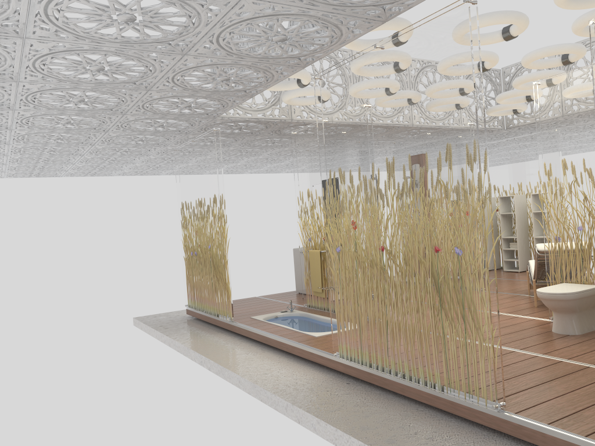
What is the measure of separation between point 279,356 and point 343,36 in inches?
130

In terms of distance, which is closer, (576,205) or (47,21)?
(47,21)

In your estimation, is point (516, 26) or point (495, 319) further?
point (516, 26)

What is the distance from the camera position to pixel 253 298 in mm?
8880

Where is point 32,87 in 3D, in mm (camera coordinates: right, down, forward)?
(-2625, -1343, 5100)

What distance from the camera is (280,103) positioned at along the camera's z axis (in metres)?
7.73

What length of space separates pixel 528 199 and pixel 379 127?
7035mm

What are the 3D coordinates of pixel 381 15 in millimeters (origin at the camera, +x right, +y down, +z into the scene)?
(638, -1573, 3914)

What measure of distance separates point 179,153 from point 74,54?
3974mm

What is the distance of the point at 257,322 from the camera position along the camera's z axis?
6.71 meters

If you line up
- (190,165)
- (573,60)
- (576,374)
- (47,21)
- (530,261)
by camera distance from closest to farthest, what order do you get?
(47,21) < (576,374) < (573,60) < (530,261) < (190,165)

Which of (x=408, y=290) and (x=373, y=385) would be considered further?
(x=373, y=385)

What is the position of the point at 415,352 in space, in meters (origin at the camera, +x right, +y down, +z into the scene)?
(0.87, 0.96, 3.81)

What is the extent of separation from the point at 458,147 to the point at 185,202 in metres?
5.54

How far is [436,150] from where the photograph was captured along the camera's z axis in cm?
351

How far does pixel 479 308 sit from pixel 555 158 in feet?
9.56

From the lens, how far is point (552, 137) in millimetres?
5429

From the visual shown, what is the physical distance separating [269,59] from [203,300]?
163 inches

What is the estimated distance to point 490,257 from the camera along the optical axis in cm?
325

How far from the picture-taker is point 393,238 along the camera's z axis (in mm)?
3938

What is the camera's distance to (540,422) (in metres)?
3.03

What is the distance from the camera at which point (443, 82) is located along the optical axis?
3.41 m

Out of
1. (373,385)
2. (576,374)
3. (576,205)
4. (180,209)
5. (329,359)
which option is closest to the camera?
(576,374)
